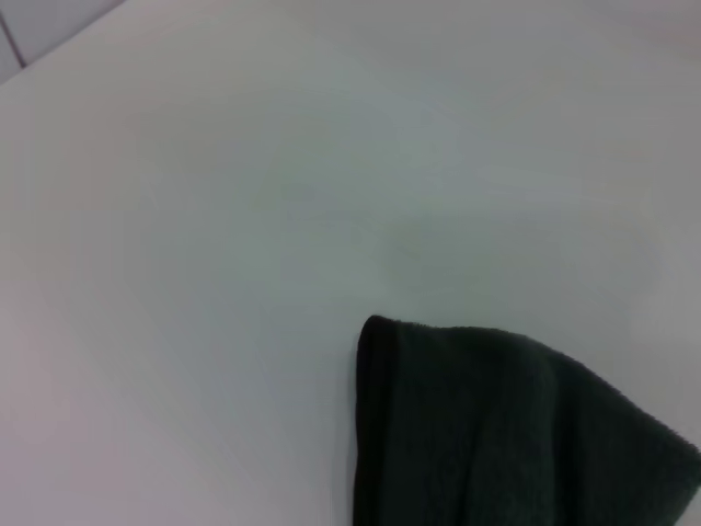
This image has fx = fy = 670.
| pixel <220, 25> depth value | 36.4 cm. |
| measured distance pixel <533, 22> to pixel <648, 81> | 6.8 cm. |
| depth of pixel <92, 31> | 36.4 cm. |
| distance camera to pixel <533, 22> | 35.9 cm. |
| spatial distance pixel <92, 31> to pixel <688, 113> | 30.7 cm. |
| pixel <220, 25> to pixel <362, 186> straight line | 13.9 cm. |
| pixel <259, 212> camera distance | 28.8 cm. |
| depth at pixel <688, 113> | 31.9 cm. |
